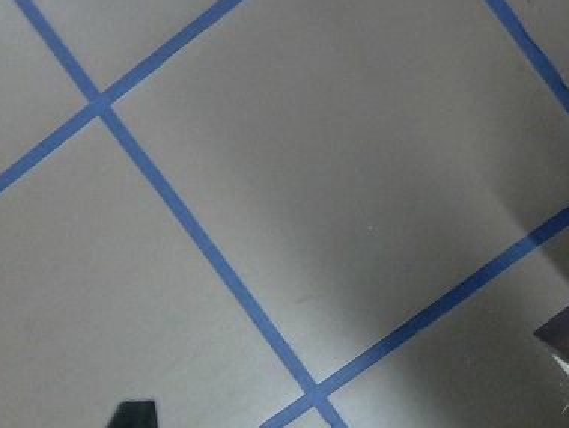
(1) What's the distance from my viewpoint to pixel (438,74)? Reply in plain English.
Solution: About 45.2 centimeters.
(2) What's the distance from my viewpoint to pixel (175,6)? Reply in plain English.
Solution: About 47.9 centimeters.
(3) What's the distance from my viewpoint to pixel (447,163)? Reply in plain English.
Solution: About 44.8 centimeters.
